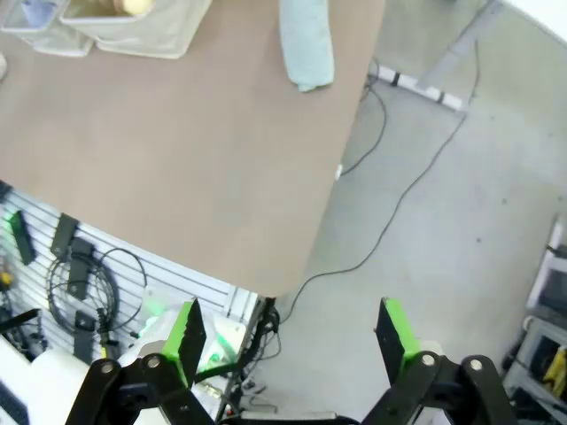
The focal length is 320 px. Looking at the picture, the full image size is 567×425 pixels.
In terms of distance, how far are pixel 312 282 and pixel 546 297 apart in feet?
4.157

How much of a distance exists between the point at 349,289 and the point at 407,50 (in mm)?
1169

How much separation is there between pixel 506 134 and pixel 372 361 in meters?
1.302

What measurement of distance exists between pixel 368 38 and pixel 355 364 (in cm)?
137.7

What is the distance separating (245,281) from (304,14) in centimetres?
41.0

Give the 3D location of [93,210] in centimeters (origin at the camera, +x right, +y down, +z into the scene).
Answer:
(-35.2, -1.8, 52.4)

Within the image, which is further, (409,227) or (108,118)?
(409,227)

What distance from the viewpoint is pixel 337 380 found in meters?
1.416

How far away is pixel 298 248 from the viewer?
496mm

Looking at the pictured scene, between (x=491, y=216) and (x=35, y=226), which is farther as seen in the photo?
(x=491, y=216)

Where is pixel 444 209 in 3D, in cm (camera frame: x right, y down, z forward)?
(72.5, -4.8, 134.1)

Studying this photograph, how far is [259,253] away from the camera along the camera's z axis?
1.645 ft

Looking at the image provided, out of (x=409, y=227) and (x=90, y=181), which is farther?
(x=409, y=227)

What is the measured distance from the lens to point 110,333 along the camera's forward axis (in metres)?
0.667

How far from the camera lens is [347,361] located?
55.42 inches

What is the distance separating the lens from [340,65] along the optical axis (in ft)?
1.571

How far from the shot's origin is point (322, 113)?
0.485 meters

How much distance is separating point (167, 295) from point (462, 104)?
143.4 centimetres

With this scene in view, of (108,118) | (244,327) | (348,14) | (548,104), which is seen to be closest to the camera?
(348,14)

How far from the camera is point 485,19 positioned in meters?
0.644

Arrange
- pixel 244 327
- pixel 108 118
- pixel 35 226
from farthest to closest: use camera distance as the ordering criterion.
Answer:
pixel 35 226
pixel 244 327
pixel 108 118

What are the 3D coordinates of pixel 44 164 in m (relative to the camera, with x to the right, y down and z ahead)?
(-0.498, -0.116, 0.532)

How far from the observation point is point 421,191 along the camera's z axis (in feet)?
4.421
